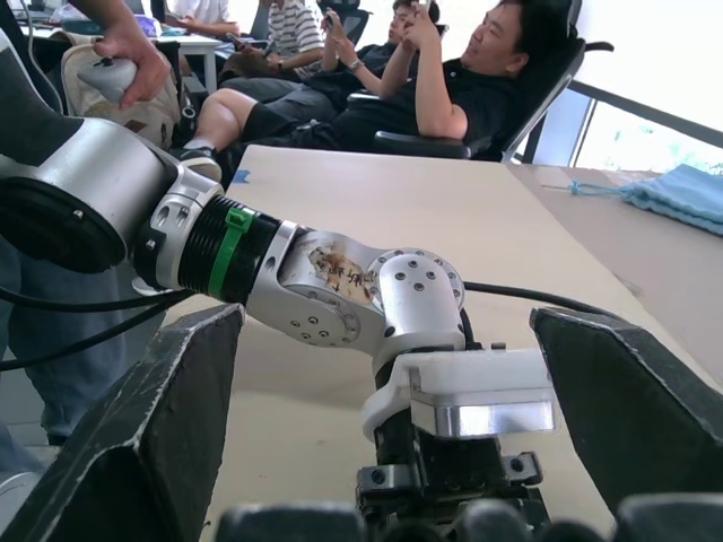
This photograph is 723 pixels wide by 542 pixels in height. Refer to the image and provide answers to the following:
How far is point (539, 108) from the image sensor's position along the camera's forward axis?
1148 millimetres

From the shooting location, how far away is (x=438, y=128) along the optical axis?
1.088 m

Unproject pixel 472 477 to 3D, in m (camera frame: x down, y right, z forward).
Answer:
(0.077, 0.041, 0.167)

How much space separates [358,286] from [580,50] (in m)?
1.173

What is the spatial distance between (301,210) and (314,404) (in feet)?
0.873

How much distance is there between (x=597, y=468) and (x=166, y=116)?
1.325 m

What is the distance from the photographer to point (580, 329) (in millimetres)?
85

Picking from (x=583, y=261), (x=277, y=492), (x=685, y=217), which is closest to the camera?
(x=277, y=492)

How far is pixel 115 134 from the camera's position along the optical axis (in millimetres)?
224

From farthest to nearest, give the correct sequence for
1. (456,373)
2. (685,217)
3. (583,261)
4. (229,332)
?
1. (685,217)
2. (583,261)
3. (456,373)
4. (229,332)

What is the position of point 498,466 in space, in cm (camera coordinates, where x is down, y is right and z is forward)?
(7.5, 5.2, 17.1)

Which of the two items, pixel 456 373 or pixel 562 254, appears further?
pixel 562 254

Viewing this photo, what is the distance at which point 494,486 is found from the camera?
6.67 inches

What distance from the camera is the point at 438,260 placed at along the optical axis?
254 millimetres

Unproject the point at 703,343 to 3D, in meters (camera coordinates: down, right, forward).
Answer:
(0.056, 0.270, 0.353)

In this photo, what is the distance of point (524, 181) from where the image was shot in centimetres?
64.6

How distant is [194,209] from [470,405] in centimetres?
16.8

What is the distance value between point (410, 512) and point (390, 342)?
0.074 m

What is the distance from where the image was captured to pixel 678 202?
567mm

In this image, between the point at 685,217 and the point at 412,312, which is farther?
the point at 685,217

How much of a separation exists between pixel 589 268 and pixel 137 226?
0.401 m

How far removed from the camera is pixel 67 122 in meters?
0.220

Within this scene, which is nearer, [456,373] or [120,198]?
[456,373]
